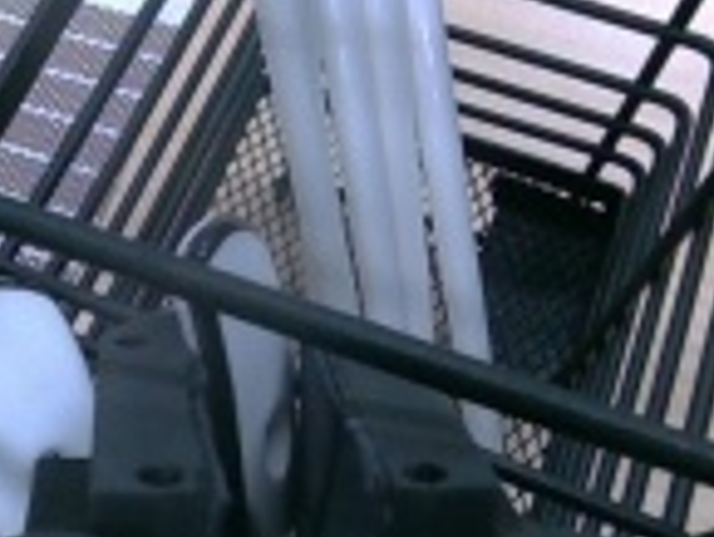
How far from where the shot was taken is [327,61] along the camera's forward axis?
0.15m

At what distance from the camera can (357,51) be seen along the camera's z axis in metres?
0.15

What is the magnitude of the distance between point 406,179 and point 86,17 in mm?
157

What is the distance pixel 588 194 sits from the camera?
25.0 cm

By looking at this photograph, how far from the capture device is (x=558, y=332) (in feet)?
0.80

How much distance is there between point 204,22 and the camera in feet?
0.92

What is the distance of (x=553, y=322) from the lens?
24.4 centimetres

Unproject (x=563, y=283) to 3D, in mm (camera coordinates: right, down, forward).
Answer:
(44, 4, 248)

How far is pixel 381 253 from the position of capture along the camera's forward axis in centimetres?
15.2

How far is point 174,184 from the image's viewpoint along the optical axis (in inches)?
9.98

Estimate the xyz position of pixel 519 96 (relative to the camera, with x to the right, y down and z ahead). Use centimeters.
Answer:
(3.8, -4.1, 27.5)

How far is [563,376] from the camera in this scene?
0.751 feet

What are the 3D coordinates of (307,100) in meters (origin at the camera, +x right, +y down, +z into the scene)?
(-0.007, -0.022, 0.145)
